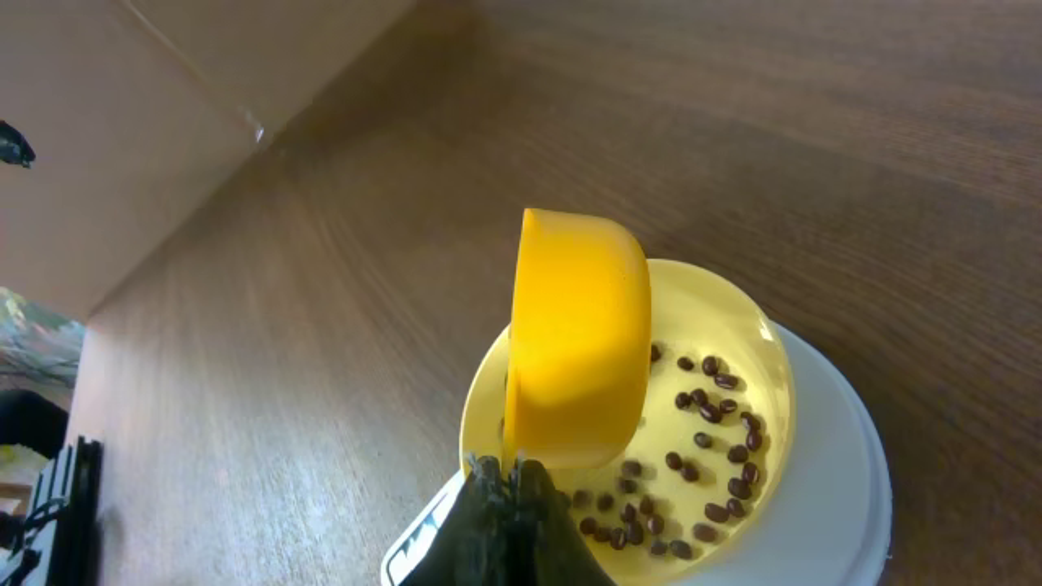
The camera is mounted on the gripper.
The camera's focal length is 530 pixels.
Longest visible extent of the yellow scoop at [580, 324]? Use centimeters. A rough figure will do.
Answer:
6 centimeters or so.
Could you work out the distance between the yellow scoop at [580, 324] and the bowl at [710, 323]? Use centimeters. A rough figure will do.
Answer:
They're about 11 centimeters apart.
Hey, how wide's the yellow scoop at [580, 324]? Use centimeters. A rough figure will do.
Answer:
Just about 3 centimeters.
